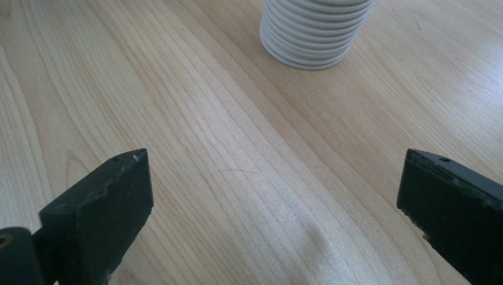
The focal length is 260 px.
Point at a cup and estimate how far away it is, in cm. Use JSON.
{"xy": [310, 27], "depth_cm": 16.1}
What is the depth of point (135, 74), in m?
0.177
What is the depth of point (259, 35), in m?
0.205
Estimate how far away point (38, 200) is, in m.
0.133
